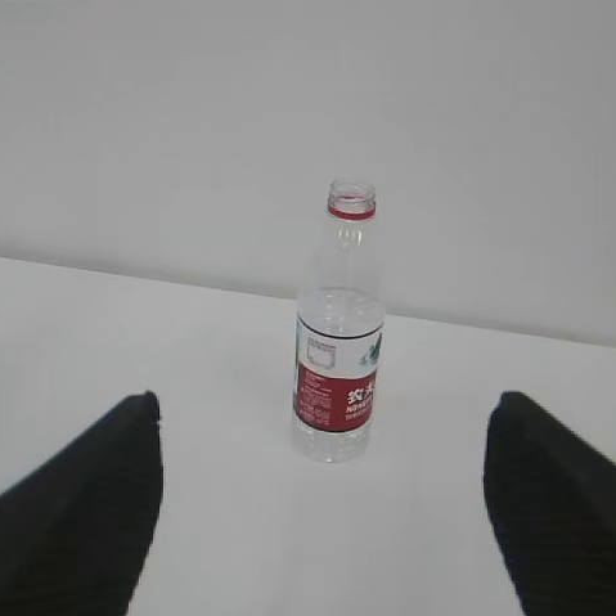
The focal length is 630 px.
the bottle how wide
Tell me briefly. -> It measures about 58 mm.
